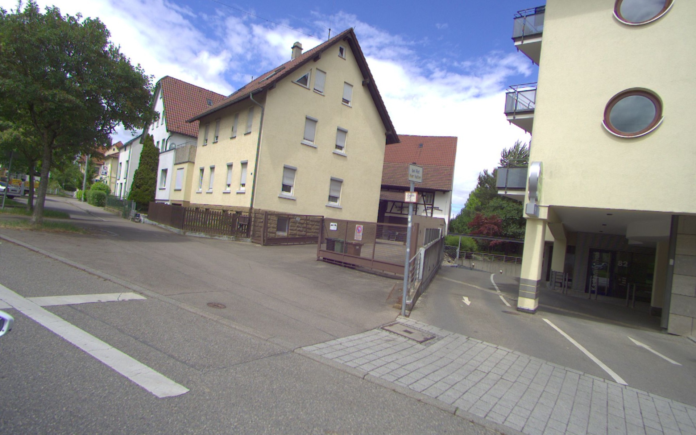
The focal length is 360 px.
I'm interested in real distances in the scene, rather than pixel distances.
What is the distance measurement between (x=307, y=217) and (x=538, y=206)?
1304 cm

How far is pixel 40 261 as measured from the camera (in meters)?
7.58

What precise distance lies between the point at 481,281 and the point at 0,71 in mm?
19753

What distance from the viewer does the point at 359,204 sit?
23.2 metres

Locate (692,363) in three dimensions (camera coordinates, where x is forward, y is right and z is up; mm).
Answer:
(6677, 6400, -2454)

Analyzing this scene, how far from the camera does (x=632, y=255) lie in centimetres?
1988

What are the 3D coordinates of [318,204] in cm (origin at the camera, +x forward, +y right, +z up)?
(2106, -180, 130)

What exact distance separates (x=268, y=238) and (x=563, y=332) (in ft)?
43.0

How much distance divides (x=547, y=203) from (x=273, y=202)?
13260 mm

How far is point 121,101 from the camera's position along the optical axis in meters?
12.1

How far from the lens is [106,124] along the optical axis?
12.2 metres

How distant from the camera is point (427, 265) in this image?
472 inches

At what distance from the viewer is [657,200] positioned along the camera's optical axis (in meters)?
8.54

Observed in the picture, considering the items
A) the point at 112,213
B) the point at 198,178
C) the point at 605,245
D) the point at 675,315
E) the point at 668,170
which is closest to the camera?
the point at 668,170

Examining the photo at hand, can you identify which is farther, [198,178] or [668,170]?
[198,178]

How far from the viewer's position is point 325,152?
69.1 feet

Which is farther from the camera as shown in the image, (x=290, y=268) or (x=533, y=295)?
(x=290, y=268)

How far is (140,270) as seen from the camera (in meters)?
7.96

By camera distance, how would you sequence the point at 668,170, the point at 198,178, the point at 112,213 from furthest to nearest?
the point at 112,213 > the point at 198,178 > the point at 668,170

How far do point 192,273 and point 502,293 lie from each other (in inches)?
464

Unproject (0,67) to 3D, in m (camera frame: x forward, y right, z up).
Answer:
(10.26, -10.01, 4.40)

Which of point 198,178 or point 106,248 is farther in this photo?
point 198,178

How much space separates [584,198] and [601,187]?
1.45 feet
